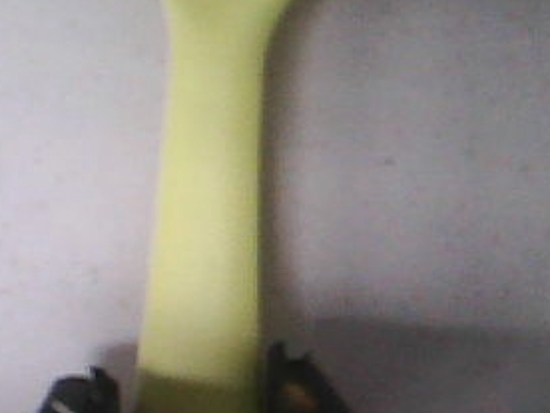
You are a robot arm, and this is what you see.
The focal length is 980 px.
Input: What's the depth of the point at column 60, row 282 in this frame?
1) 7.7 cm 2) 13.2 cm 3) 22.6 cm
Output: 2
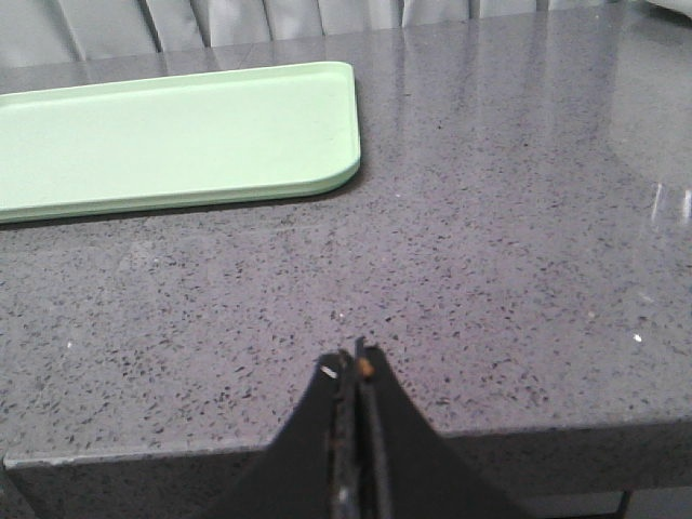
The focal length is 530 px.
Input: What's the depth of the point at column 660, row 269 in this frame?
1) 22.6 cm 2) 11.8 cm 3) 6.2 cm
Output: 1
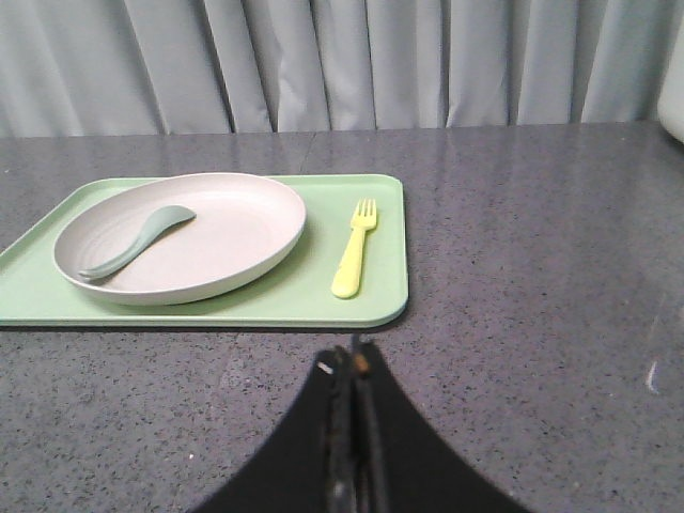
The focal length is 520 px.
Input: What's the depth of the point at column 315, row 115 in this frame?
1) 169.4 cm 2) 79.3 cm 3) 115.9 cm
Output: 2
